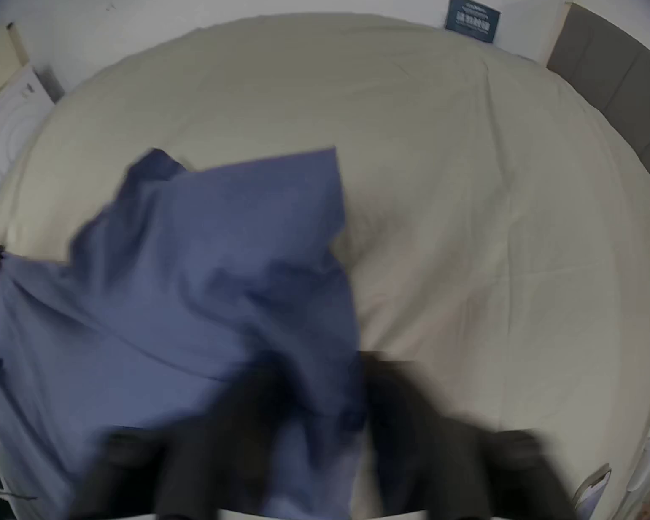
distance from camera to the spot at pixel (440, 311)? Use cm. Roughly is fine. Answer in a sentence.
The estimated depth of the spot at pixel (440, 311) from the camera is 12 centimeters.
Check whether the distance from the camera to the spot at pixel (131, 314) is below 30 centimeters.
Yes.
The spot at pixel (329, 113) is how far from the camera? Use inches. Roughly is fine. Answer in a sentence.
The spot at pixel (329, 113) lies at roughly 7 inches from the camera.
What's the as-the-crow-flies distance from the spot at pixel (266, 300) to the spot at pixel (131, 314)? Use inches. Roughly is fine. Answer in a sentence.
The direct distance between the spot at pixel (266, 300) and the spot at pixel (131, 314) works out to 4 inches.
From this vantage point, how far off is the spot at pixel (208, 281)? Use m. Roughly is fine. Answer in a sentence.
Measured from the camera, the spot at pixel (208, 281) is 0.12 meters away.
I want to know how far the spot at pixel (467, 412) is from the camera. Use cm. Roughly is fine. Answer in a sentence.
The depth of the spot at pixel (467, 412) is 10 centimeters.
